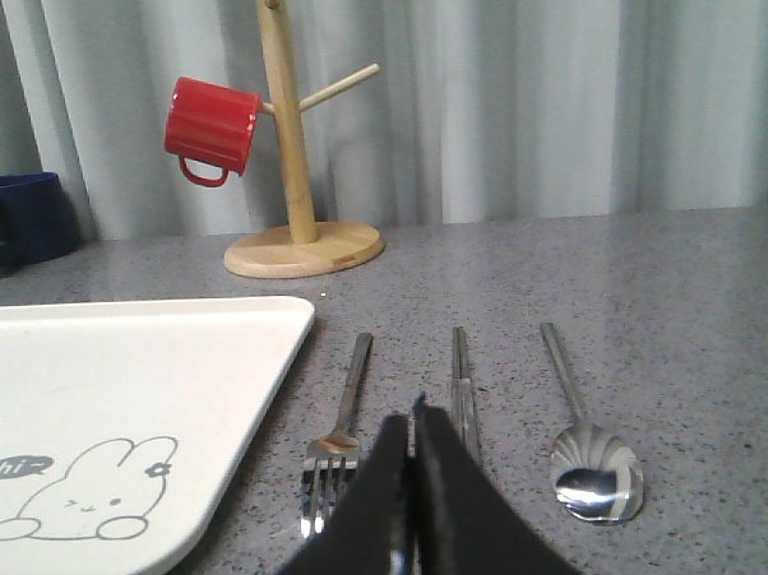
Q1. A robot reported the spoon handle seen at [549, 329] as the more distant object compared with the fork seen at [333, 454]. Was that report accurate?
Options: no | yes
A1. yes

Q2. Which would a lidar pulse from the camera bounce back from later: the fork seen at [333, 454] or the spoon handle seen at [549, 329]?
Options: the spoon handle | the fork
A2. the spoon handle

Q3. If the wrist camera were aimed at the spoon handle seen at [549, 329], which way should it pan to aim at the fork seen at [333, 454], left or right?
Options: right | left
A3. left

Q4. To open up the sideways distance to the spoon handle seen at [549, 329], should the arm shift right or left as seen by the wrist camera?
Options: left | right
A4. left

